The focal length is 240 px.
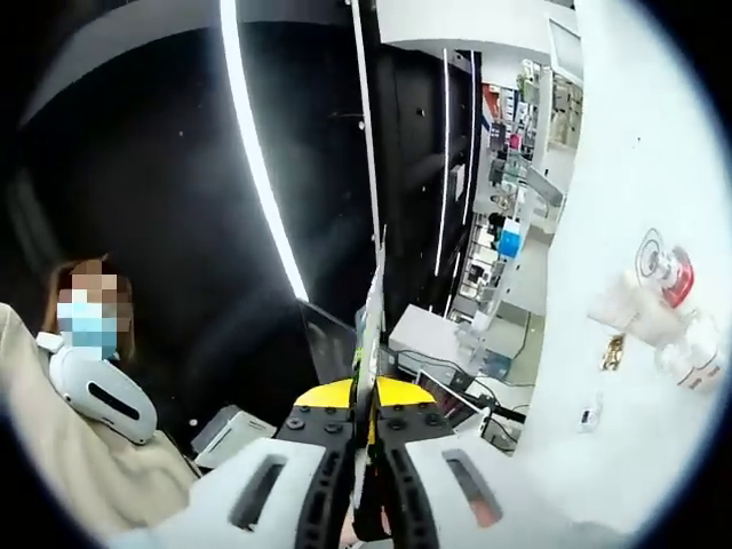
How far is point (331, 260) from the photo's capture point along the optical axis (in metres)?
2.94

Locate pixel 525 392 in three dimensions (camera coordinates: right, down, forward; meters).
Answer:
(1.488, 1.095, 1.647)

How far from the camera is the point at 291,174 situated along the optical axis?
6.812 feet

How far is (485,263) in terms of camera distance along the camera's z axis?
532.8 cm

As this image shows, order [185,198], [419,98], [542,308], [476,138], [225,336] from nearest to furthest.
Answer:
1. [185,198]
2. [225,336]
3. [542,308]
4. [419,98]
5. [476,138]

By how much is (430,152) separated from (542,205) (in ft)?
7.55

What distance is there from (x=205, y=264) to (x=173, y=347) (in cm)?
80.0

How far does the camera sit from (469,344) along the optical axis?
3.76 metres

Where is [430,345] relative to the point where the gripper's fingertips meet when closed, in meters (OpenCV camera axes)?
(1.285, 1.341, 4.278)

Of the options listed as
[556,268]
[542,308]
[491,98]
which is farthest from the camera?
[491,98]

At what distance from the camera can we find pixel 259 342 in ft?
7.53

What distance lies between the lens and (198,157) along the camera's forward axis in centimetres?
136.0

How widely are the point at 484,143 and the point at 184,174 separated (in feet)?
18.79

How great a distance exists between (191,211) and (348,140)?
1.82 m

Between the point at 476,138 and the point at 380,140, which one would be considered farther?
the point at 476,138

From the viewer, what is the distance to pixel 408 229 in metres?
4.11

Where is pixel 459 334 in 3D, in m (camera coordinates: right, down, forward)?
(1.646, 1.045, 3.838)

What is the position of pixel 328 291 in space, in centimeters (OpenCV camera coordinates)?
(-45.0, 22.1, 309.2)

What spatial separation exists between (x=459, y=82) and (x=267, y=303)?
5.66 metres

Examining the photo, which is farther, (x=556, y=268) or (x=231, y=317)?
(x=231, y=317)

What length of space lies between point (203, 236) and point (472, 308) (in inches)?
227.19

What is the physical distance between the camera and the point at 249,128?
129.1 centimetres

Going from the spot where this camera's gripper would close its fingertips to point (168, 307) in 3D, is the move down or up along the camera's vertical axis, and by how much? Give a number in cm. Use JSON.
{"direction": "down", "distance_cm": 21.1}

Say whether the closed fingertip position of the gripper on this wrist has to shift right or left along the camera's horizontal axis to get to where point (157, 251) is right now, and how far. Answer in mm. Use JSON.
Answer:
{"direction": "left", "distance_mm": 1553}

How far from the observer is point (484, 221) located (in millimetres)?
5296

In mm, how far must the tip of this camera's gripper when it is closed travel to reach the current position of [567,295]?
759

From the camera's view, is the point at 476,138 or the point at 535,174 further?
the point at 476,138
